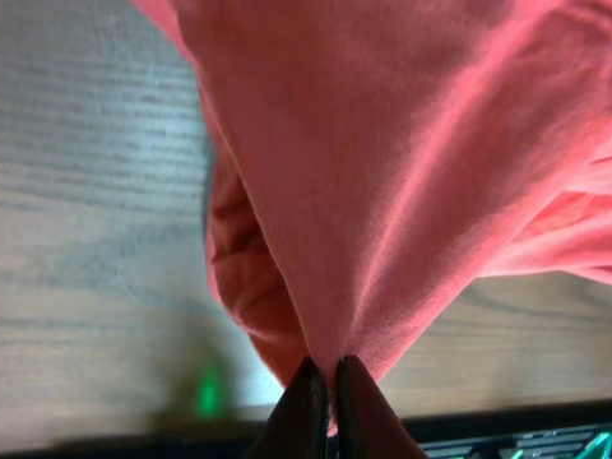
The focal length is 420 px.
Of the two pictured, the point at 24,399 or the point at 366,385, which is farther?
the point at 24,399

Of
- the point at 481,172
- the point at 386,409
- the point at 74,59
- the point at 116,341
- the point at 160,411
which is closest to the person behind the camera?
the point at 386,409

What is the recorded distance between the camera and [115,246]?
0.202 metres

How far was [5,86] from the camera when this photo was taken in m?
0.154

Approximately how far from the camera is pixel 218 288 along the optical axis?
0.207m

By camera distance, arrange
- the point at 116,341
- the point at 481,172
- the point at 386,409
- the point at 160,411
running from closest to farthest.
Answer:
1. the point at 386,409
2. the point at 481,172
3. the point at 116,341
4. the point at 160,411

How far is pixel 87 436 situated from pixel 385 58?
0.307 m

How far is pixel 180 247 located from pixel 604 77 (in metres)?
0.205

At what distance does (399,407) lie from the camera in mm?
332

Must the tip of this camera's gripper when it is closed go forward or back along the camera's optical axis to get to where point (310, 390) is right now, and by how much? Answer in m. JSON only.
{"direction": "back", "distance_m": 0.021}

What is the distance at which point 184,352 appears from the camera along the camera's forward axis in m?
0.254

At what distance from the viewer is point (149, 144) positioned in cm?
17.4

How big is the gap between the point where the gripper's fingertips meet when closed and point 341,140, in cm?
9.0

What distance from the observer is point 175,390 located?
275 millimetres

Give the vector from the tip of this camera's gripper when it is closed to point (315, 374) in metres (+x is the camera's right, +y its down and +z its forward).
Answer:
(-0.003, -0.005, -0.014)

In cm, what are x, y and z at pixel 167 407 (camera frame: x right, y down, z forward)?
(-9.3, 12.0, 28.4)

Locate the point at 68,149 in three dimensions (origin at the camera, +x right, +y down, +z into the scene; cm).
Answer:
(-9.5, -3.2, 17.1)

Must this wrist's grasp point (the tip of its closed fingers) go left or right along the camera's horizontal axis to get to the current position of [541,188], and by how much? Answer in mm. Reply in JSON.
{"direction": "right", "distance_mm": 101}

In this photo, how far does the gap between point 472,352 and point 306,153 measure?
22.6 cm

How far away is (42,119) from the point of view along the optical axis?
0.163m

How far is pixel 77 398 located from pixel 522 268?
0.279m

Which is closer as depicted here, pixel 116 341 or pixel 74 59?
pixel 74 59

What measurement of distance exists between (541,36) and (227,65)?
0.404ft

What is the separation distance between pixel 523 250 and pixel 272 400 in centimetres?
19.8

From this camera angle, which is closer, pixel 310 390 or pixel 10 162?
pixel 310 390

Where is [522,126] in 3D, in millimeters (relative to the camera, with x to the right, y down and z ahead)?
(92, -44, 171)

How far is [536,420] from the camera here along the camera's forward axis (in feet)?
1.215
